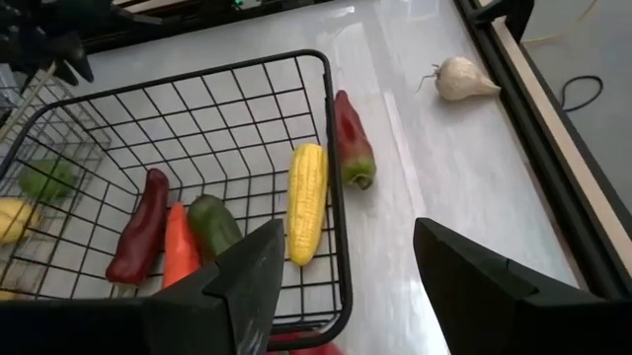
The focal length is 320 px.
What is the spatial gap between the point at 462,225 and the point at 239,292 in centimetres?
27.3

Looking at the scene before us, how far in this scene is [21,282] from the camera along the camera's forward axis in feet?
1.140

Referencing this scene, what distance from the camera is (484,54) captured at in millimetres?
385

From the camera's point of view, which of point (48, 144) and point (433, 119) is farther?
point (48, 144)

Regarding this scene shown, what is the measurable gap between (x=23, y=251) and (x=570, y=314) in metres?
0.502

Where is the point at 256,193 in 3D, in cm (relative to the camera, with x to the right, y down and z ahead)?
(-7.0, 1.6, 35.4)

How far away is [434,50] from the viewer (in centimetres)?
41.5

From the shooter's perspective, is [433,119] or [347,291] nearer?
[347,291]

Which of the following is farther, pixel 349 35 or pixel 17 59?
pixel 349 35

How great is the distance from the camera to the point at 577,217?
269 millimetres

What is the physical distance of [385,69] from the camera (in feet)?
1.364

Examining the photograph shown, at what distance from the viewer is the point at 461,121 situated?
0.352m

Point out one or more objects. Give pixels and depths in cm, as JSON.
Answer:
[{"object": "carrot", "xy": [178, 250], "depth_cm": 29.7}, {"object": "red-green chilli", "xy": [352, 138], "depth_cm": 32.3}, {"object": "cucumber", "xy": [213, 226], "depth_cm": 30.0}]

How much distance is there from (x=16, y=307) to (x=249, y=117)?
1.299 feet

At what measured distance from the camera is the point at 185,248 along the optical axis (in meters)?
0.299

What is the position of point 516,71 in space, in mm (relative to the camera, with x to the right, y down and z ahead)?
(218, -119, 352)

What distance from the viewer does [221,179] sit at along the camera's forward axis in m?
0.373

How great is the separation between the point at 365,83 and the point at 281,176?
0.164m
